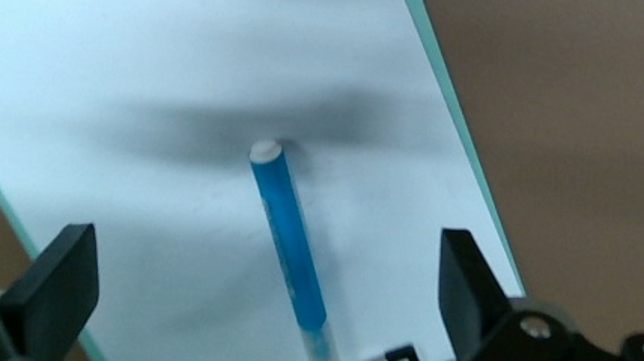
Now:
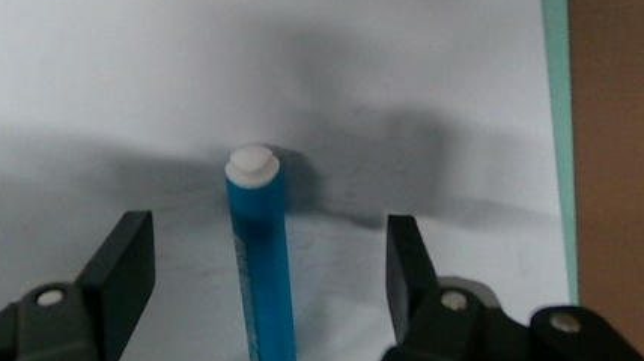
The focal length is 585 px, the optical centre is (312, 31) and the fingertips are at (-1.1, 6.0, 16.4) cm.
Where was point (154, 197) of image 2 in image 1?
[192, 164]
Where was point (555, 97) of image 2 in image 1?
[437, 70]
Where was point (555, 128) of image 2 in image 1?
[443, 91]
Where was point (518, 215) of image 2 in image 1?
[437, 153]
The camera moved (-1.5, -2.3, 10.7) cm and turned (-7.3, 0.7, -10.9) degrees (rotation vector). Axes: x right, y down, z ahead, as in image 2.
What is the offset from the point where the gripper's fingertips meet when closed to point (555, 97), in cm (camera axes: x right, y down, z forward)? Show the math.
Match in image 1: (437, 70)
Lens distortion: small
Without the rotation = (437, 70) rotated by (7.3, -0.7, 10.9) degrees = (427, 18)
Parallax in x = 427 - 555 = -128 px
Pixels from centre = 427 - 312 = 115 px
Depth = (focal length * move right - pixels from centre * move ahead) / parallax = (585 * (-1.5) - 115 * 10.7) / (-128) = (-877.5 - 1230.5) / (-128) = -2108 / (-128) = 16.5 cm
Right of the camera = (x - centre x) * depth / focal length = (555 - 312) * 16.5 / 585 = 6.9 cm
Down from the camera = (y - centre y) * depth / focal length = (97 - 31) * 16.5 / 585 = 1.9 cm
Offset = (right, down, depth) - fingertips = (6.9, 1.9, 16.5) - (-1.1, 6.0, 16.4) = (8.0, -4.1, 0.1) cm
Is that point where the fingertips would close? no
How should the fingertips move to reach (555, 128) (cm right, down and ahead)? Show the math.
Match in image 1: (443, 91)
Lens distortion: small
Without the rotation = (443, 91) rotated by (7.3, -0.7, 10.9) degrees = (428, 39)
Parallax in x = 428 - 555 = -127 px
Pixels from centre = 428 - 312 = 116 px
Depth = (focal length * move right - pixels from centre * move ahead) / parallax = (585 * (-1.5) - 116 * 10.7) / (-127) = (-877.5 - 1241.2) / (-127) = -2118.7 / (-127) = 16.7 cm
Right of the camera = (x - centre x) * depth / focal length = (555 - 312) * 16.7 / 585 = 6.9 cm
Down from the camera = (y - centre y) * depth / focal length = (128 - 31) * 16.7 / 585 = 2.8 cm
Offset = (right, down, depth) - fingertips = (6.9, 2.8, 16.7) - (-1.1, 6.0, 16.4) = (8.0, -3.2, 0.3) cm
Is that point where the fingertips would close? no
